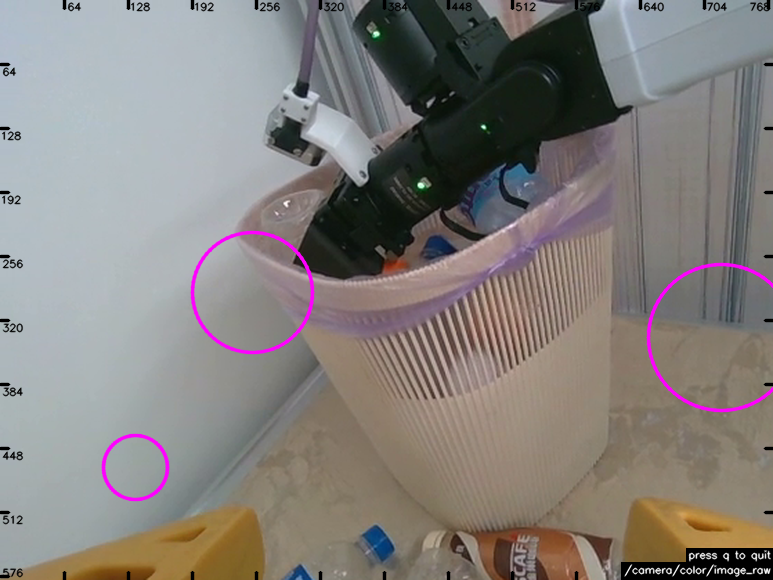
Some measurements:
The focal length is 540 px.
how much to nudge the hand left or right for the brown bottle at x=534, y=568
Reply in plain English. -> Something like 3 inches right.
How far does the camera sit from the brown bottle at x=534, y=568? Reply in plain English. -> Maybe 16 inches.
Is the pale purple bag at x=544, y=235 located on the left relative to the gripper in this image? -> No
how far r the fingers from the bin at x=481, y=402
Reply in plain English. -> Estimated at 11 inches.
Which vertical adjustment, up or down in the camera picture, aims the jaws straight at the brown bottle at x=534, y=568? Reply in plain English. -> Down from the camera's view.
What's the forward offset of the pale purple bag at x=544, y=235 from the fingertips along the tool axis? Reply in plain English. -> Looks like 9 inches.
